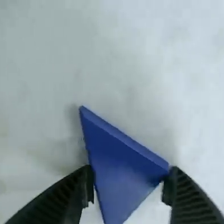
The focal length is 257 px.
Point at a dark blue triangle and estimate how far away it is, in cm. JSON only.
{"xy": [120, 165], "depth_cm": 11.4}
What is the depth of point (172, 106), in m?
0.106
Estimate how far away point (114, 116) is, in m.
0.108
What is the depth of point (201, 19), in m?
0.091
